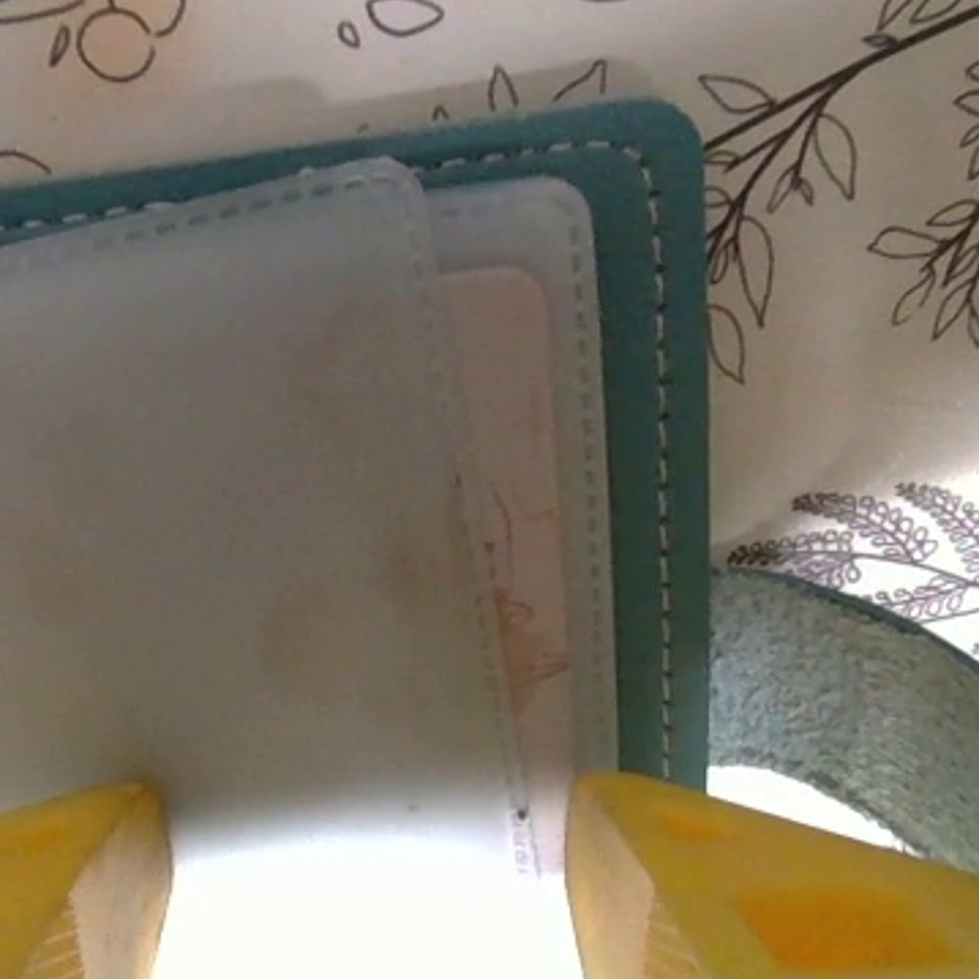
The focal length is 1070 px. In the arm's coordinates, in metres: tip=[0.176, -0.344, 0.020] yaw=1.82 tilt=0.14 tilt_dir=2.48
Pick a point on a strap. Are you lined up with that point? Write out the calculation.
Strap: pixel (841, 696)
Spot straight below the gripper: (365, 821)
Error right in the image ~ 0.043 m
Error up in the image ~ 0.010 m
Image right, in the arm's axes = (cos(yaw), sin(yaw)) = (cos(1.82), sin(1.82)) = (-0.247, 0.969)
Image up, in the arm's axes = (-sin(yaw), cos(yaw)) = (-0.969, -0.247)
Move = error right * image right + error up * image up = 0.043 * (-0.247, 0.969) + 0.010 * (-0.969, -0.247) = (-0.020, 0.039) m
Goal = tip + move = (0.176, -0.344) + (-0.020, 0.039) = (0.156, -0.305) m
Length of the move = sqrt((-0.020)**2 + 0.039**2) = 0.044 m
Lined up (within 0.02 m)? 0.044 >= 0.02, so no
